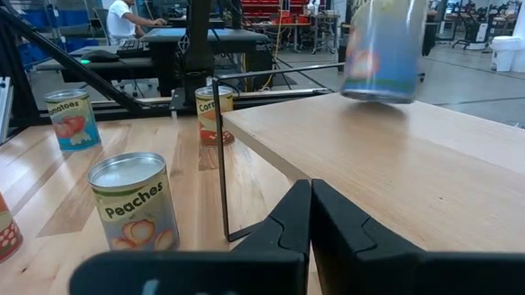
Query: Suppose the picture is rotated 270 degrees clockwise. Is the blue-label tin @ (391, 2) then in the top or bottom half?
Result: top
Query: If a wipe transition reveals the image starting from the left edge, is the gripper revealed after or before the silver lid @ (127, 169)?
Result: after
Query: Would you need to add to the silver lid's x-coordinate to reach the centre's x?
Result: yes
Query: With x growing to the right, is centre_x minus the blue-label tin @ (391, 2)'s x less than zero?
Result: yes
